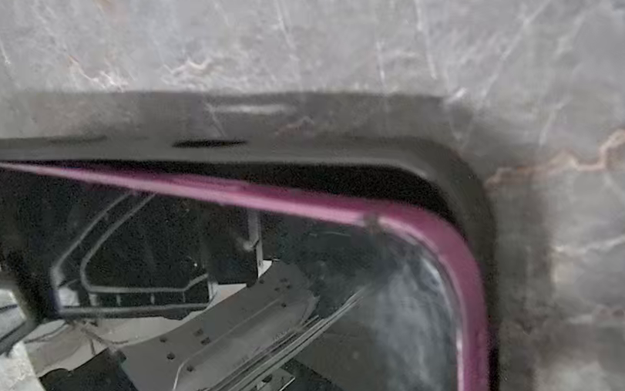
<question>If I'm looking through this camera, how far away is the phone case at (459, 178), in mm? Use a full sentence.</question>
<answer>The distance between the lens and the phone case at (459, 178) is 74 mm.</answer>
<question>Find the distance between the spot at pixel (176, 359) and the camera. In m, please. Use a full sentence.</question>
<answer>The estimated depth of the spot at pixel (176, 359) from the camera is 0.12 m.</answer>
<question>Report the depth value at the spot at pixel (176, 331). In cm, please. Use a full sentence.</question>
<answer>The z-distance from the camera to the spot at pixel (176, 331) is 12 cm.</answer>
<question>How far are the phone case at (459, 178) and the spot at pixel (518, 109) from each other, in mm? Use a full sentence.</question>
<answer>Taking depth into account, the phone case at (459, 178) and the spot at pixel (518, 109) are 12 mm apart.</answer>
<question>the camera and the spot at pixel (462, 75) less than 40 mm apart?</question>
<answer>No.</answer>
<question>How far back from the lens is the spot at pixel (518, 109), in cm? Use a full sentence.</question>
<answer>The spot at pixel (518, 109) sits 7 cm from the camera.</answer>
